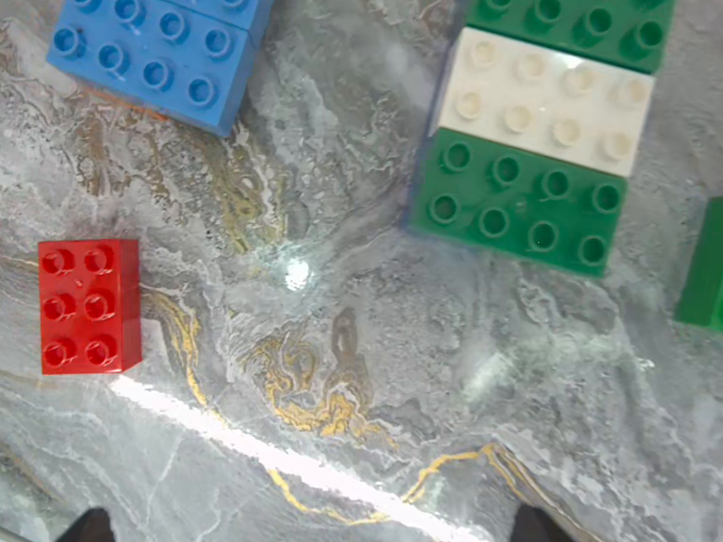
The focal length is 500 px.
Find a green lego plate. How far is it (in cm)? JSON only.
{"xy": [523, 203], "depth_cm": 16.3}
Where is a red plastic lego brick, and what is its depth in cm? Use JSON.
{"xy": [91, 340], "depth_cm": 18.7}
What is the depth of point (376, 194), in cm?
20.4
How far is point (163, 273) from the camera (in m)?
0.208
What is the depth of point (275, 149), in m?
0.206
